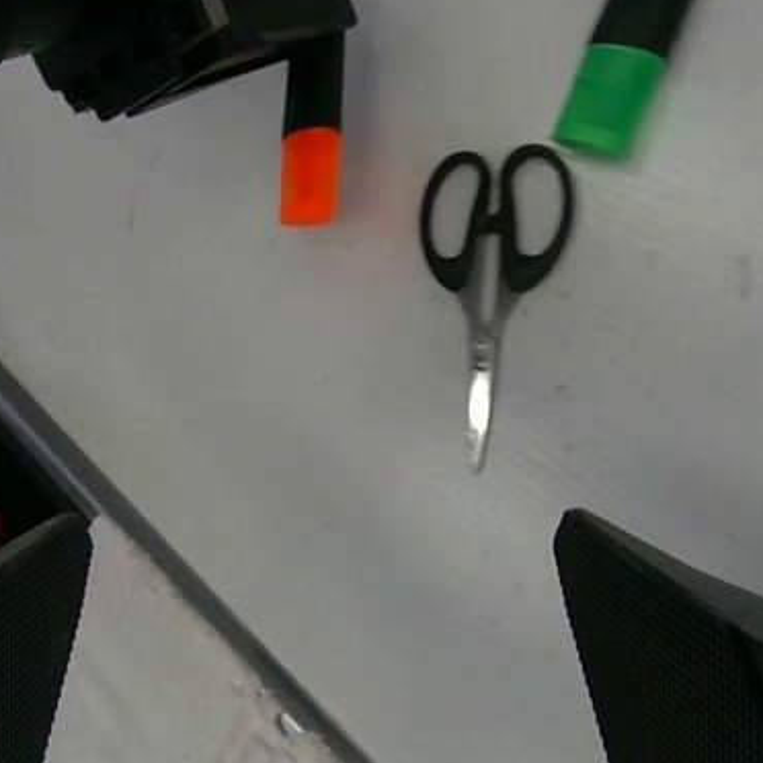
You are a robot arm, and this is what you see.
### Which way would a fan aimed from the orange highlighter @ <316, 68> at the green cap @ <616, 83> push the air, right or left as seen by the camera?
Right.

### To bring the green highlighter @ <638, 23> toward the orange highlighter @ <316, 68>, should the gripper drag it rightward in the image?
No.

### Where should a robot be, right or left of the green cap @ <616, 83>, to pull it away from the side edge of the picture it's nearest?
Left.

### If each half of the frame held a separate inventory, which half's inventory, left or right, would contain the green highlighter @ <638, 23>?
Right.

